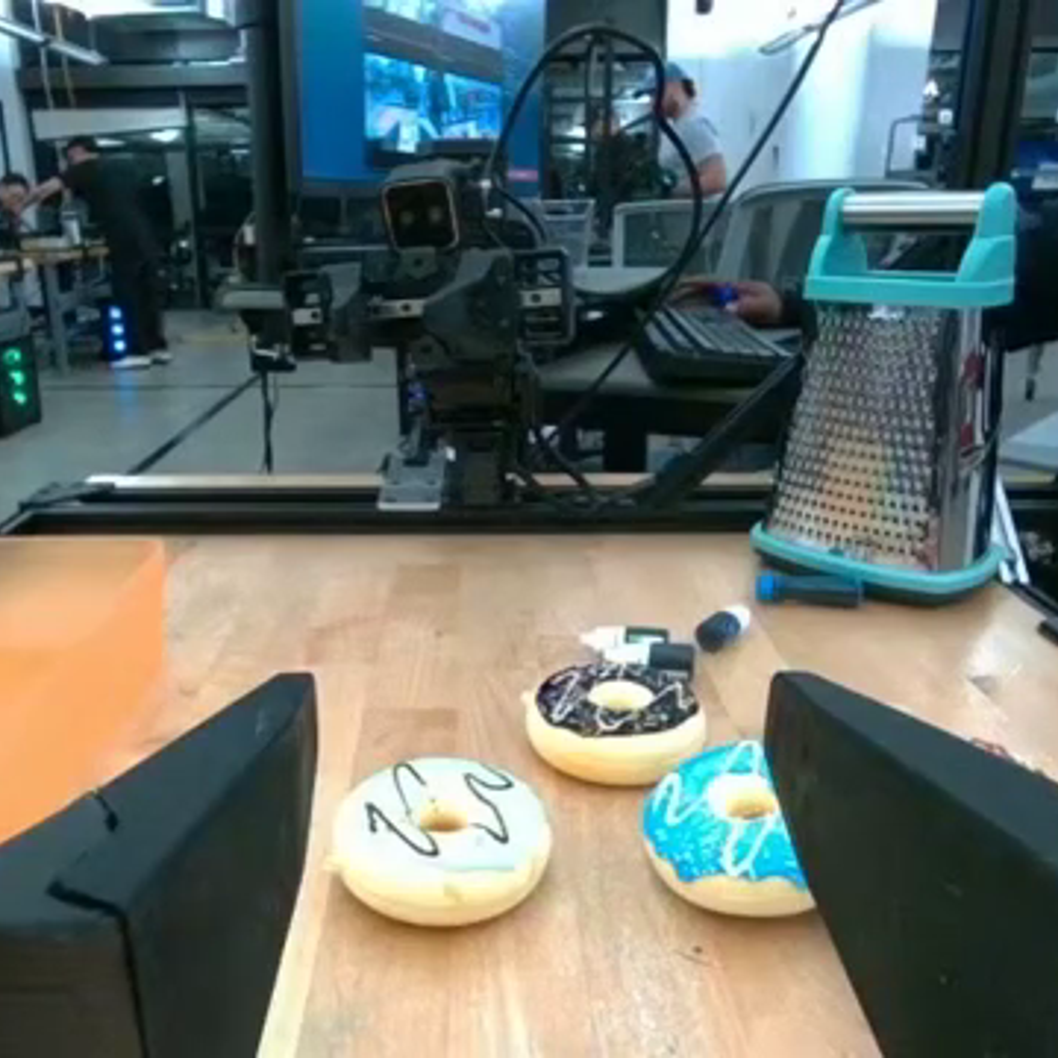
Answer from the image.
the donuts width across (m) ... 0.081
